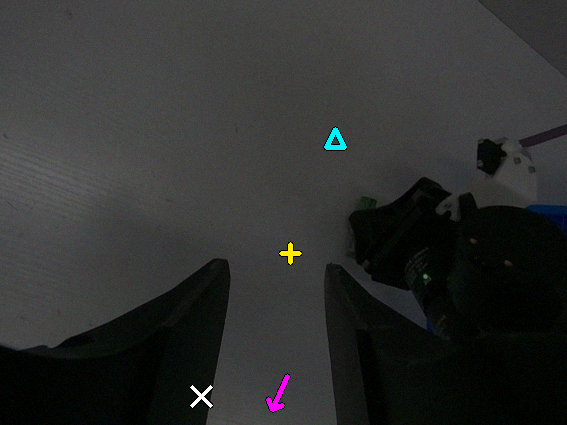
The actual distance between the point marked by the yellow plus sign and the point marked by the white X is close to 31.6 cm.
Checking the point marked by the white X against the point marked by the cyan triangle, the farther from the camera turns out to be the point marked by the cyan triangle.
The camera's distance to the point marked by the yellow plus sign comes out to 42.3 cm.
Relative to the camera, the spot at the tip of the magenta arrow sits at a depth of 41.6 cm.
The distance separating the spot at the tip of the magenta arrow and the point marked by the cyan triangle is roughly 30.0 cm.
